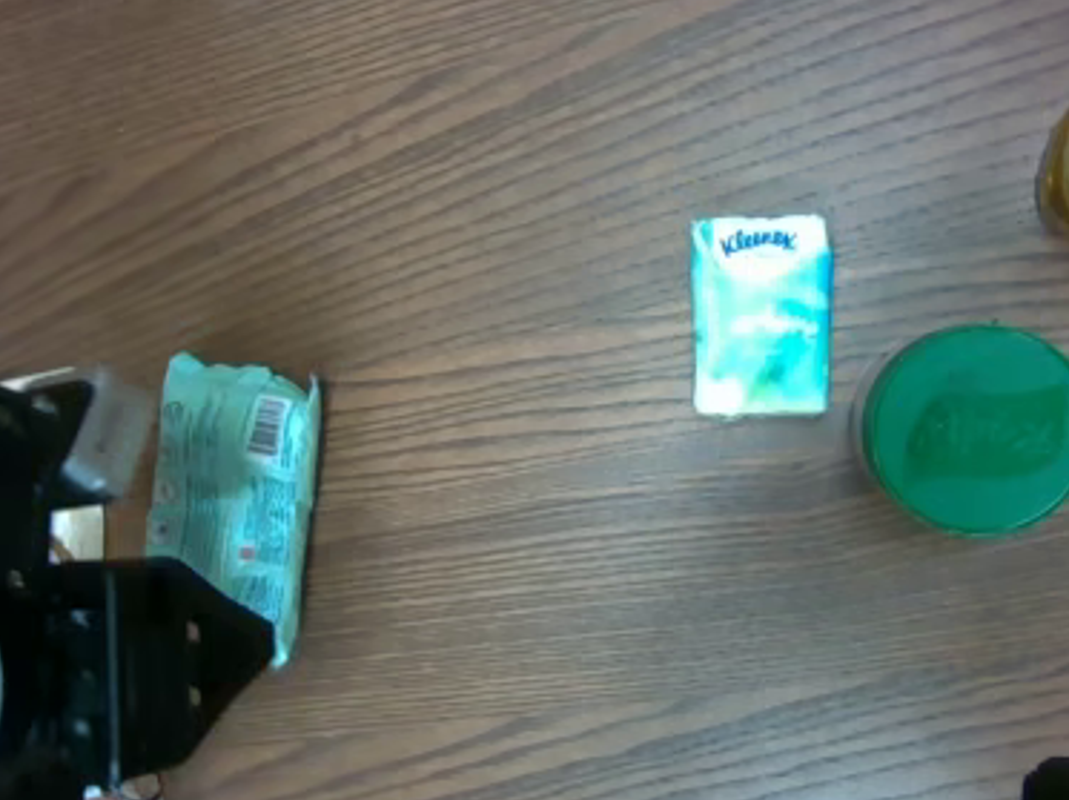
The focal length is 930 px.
Query: Would a rightward swipe starting at the green-lidded jar, as seen by the camera, head toward the teal packet near (x=763, y=265)?
Result: no
Query: If the image were cropped to keep only x >= width / 2, would the green-lidded jar be cut out?
Result: no
Query: If the image is covered over from the bottom upward, is the green-lidded jar hidden before the teal packet near (x=763, y=265)?
Result: yes
